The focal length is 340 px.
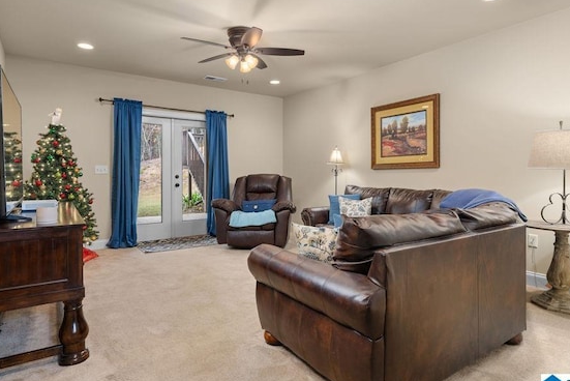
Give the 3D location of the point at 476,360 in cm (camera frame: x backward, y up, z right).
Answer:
(-198, -97, 110)

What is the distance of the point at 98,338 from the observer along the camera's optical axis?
7.68 ft

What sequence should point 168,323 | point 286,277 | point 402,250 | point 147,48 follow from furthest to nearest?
1. point 147,48
2. point 168,323
3. point 286,277
4. point 402,250

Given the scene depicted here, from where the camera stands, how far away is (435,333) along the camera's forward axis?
1662mm

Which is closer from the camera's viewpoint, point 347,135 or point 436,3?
point 436,3

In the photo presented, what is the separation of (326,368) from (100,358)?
4.48 ft

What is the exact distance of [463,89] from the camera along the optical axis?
12.5 feet

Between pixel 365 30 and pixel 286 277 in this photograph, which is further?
pixel 365 30

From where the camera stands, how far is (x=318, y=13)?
3.15m

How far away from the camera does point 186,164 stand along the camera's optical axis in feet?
19.3

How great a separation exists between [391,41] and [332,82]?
179cm

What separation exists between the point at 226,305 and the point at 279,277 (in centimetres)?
118

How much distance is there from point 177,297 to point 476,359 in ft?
7.66

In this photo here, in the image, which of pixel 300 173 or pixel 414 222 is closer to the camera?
pixel 414 222

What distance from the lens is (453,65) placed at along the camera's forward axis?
391 cm

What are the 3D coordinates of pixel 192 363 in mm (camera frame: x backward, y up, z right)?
(-2020, -1005, -534)

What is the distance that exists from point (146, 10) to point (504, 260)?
3454mm

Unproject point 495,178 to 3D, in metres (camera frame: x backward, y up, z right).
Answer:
(-3.60, 0.13, 2.21)

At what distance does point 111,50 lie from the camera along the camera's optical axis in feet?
13.6

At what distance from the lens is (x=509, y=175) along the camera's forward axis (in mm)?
3481

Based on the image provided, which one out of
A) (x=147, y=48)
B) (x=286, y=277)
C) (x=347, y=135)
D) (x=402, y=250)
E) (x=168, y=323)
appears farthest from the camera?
(x=347, y=135)

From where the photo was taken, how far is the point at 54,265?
1.96 meters

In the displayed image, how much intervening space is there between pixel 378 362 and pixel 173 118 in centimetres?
514
